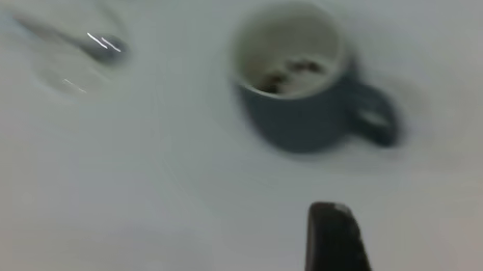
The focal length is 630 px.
**Edge to edge, how wide is the handle at x=374, y=115?
a) 27 mm
b) 59 mm**
a)

**Let me know the depth of the grey cup at x=310, y=119.
a) 391 mm
b) 762 mm**
a)

**Can you measure the handle at x=374, y=115 to the grey cup at x=310, y=119?
a) 25 mm
b) 40 mm**
b)

